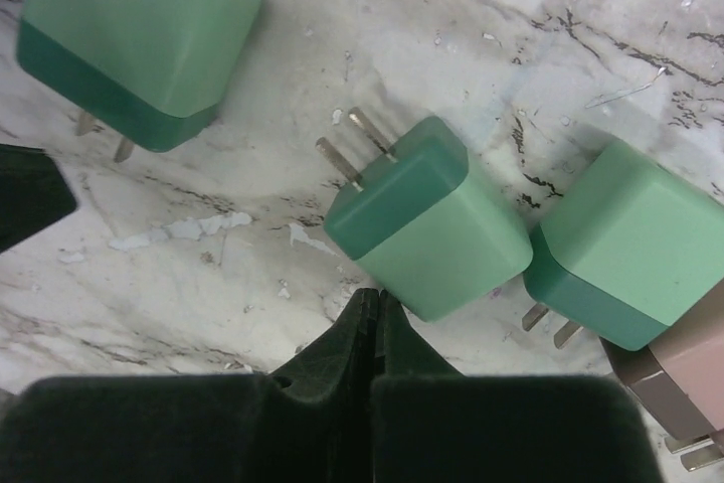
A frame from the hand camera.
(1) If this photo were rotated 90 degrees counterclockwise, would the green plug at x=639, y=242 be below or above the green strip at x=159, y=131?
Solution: above
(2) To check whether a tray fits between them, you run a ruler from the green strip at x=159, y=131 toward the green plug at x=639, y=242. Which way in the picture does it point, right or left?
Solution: right
